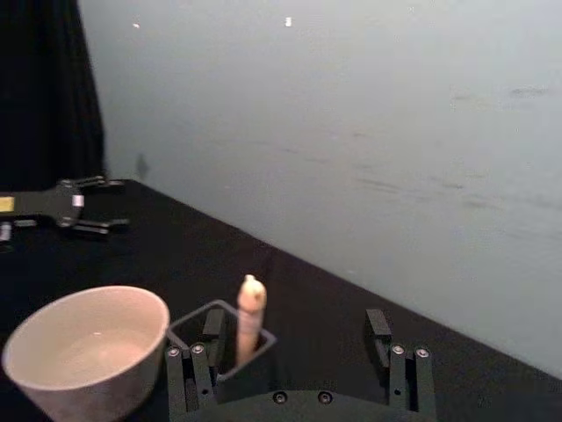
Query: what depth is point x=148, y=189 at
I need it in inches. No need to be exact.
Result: Around 34 inches.
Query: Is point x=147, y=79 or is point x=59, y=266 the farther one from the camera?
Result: Point x=147, y=79.
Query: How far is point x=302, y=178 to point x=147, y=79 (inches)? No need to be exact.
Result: Around 18 inches.
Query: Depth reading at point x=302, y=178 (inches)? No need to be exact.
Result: Around 21 inches.
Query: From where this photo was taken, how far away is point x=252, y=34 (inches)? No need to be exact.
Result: Around 21 inches.
